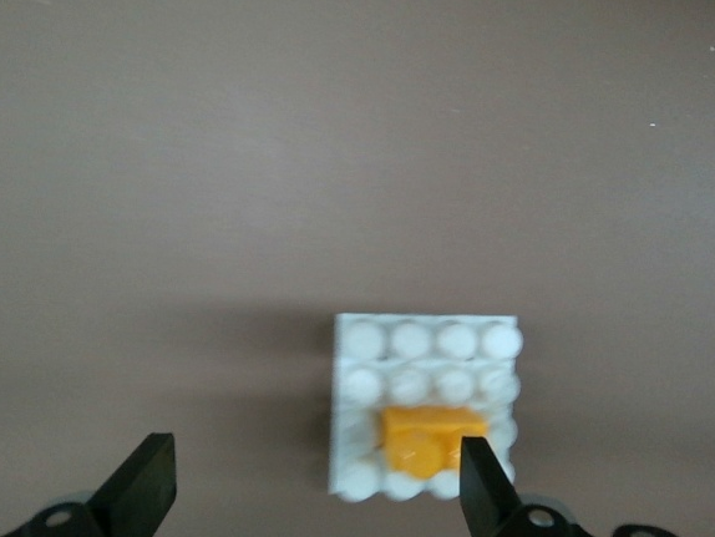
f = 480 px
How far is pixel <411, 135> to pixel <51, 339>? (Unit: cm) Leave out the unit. 27.7
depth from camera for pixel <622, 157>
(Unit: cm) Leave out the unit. 35.6
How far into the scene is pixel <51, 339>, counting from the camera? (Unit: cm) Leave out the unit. 31.3
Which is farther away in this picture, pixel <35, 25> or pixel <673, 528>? pixel <673, 528>
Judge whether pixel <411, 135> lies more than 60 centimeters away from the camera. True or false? False
